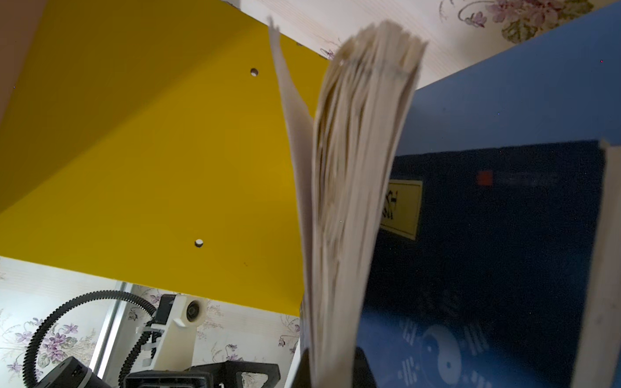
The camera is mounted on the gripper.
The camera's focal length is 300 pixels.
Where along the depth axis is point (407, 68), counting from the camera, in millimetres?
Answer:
80 mm.
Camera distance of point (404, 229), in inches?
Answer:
6 in.
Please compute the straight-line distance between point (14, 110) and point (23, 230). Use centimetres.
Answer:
7 cm.
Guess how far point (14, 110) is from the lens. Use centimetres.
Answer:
19 cm.
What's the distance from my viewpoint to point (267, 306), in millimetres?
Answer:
243 mm.
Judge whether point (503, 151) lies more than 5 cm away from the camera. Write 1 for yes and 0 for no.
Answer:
1
